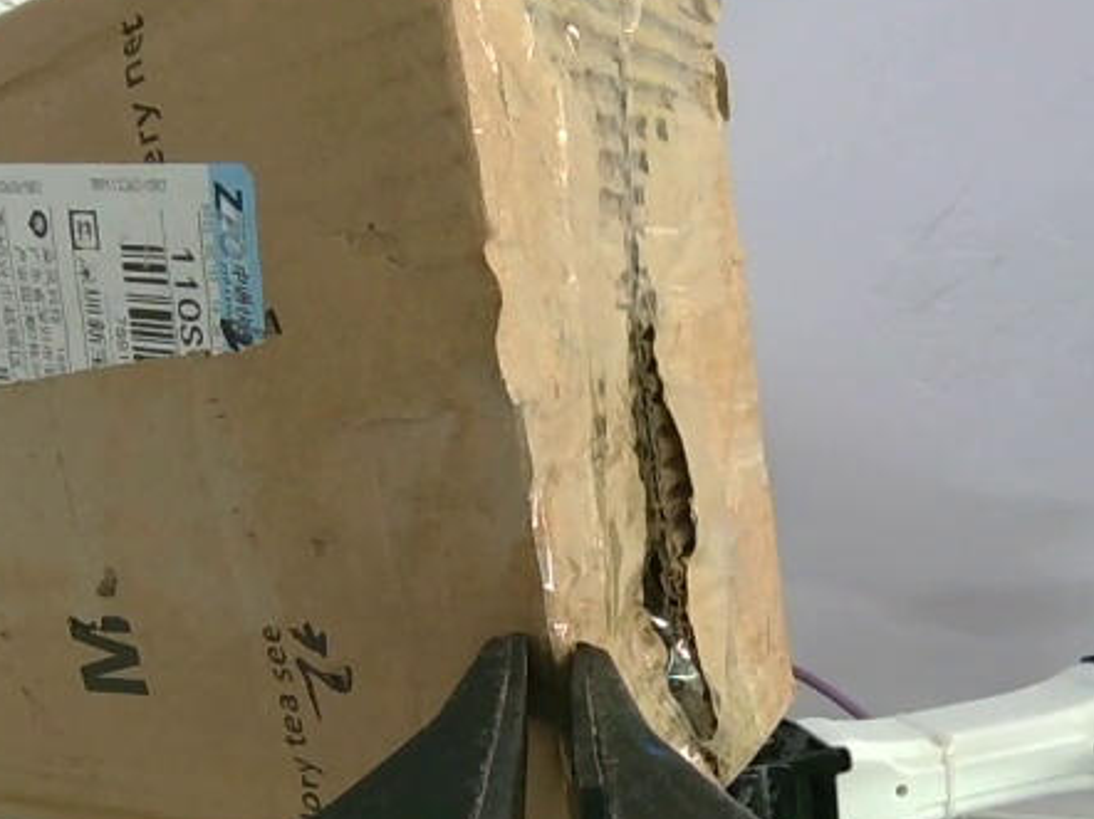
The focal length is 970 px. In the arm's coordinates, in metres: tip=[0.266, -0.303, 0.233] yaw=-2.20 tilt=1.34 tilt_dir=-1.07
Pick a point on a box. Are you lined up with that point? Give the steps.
Box: pixel (159, 592)
Going straight down, the gripper lands at: (256, 673)
Error right in the picture ≈ -0.012 m
Error up in the picture ≈ 0.015 m
Picture right, in the arm's axes = (cos(yaw), sin(yaw)) = (cos(-2.20), sin(-2.20)) = (-0.589, -0.808)
Picture up, in the arm's axes = (-sin(yaw), cos(yaw)) = (0.808, -0.589)
Move = error right × picture right + error up × picture up = -0.012 × (-0.589, -0.808) + 0.015 × (0.808, -0.589) = (0.019, 0.001) m
New position = tip + move = (0.266, -0.303) + (0.019, 0.001) = (0.285, -0.302) m
Distance to move = √(0.019² + 0.001²) = 0.019 m
Lined up (within 0.02 m)? 0.019 < 0.02, so yes
